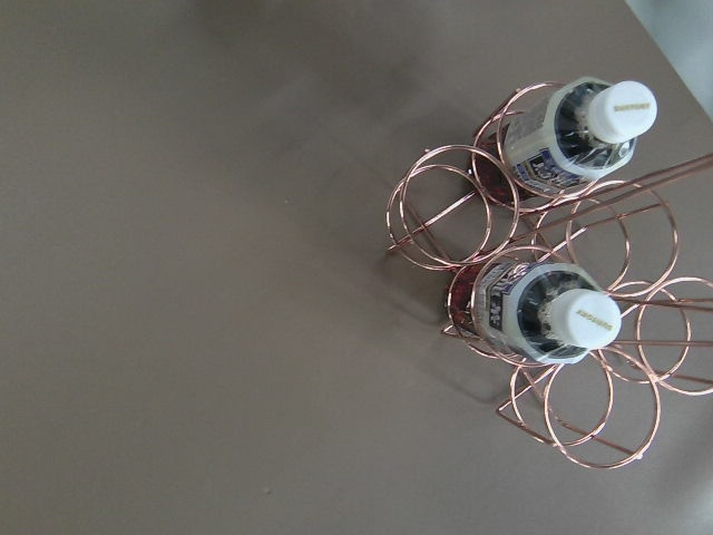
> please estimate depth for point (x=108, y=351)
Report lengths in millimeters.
423 millimeters
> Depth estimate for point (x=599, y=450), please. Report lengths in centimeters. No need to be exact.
43 centimeters
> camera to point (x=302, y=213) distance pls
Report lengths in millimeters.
432 millimeters
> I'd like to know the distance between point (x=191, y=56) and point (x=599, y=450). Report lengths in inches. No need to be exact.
19 inches
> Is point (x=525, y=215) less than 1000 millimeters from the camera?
yep
